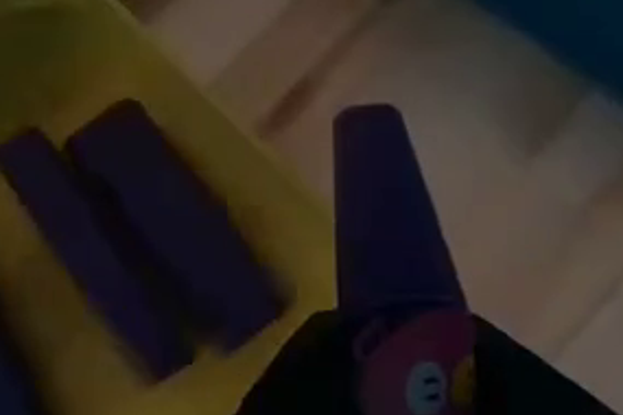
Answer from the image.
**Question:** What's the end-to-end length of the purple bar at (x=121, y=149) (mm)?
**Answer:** 74 mm end to end.

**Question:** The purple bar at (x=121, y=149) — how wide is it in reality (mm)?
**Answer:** I'd estimate 23 mm.

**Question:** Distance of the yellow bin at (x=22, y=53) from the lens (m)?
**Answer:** I'd say 0.198 m.

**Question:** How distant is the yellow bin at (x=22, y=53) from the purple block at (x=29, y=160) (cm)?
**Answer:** Somewhere around 3.1 cm.

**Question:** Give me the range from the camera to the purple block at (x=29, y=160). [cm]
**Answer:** Around 19.2 cm.

